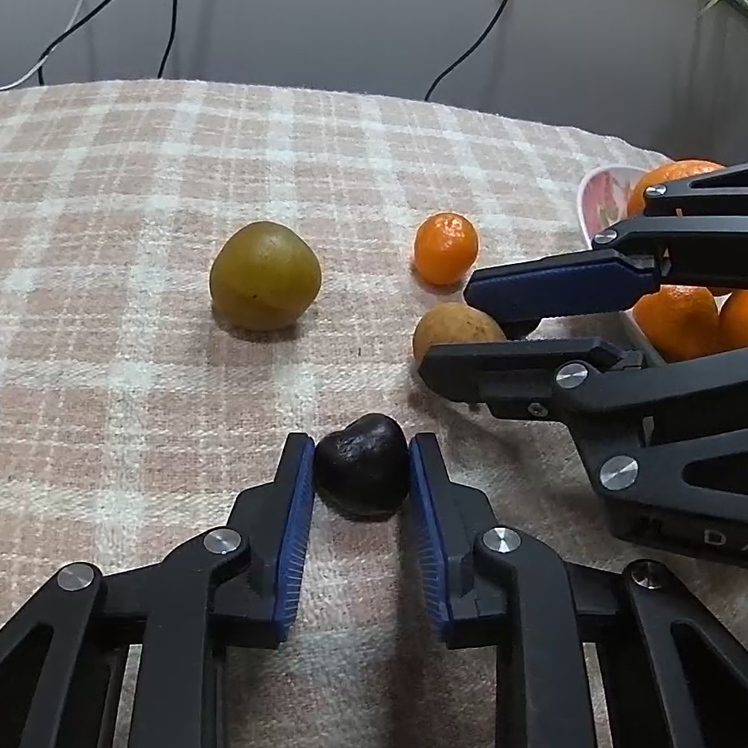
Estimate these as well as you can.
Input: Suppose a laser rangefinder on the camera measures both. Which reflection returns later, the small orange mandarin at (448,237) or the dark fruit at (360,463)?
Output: the small orange mandarin
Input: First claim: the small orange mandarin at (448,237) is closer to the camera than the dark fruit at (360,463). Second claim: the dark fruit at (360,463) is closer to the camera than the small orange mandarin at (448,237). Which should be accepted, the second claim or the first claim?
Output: the second claim
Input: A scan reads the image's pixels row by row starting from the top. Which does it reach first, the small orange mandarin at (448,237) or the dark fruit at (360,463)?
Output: the small orange mandarin
